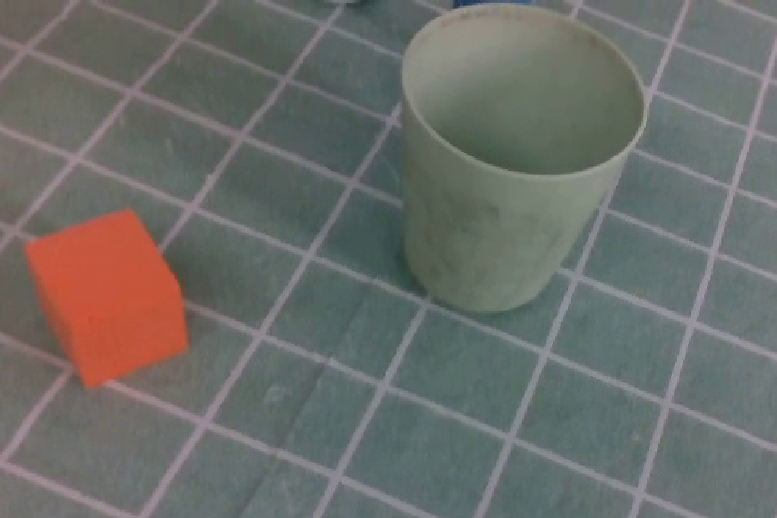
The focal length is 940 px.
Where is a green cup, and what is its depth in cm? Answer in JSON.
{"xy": [527, 105], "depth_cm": 35.2}
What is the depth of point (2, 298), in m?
0.335
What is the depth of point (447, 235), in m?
0.321
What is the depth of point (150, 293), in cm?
30.1
